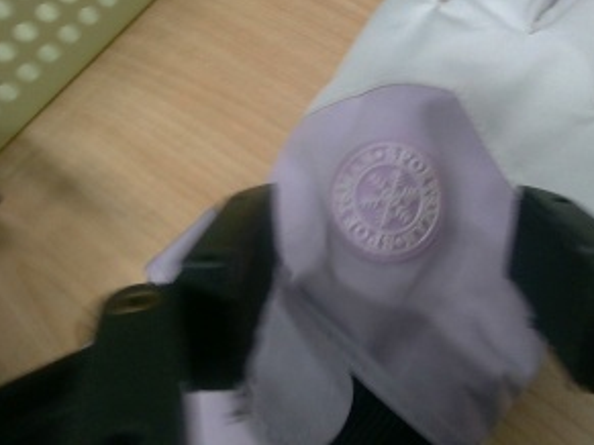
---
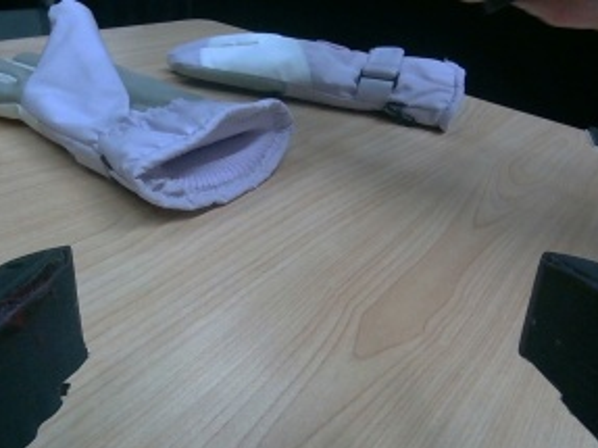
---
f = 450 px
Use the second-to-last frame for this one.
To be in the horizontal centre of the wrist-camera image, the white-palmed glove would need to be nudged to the left.
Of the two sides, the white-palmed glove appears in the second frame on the right.
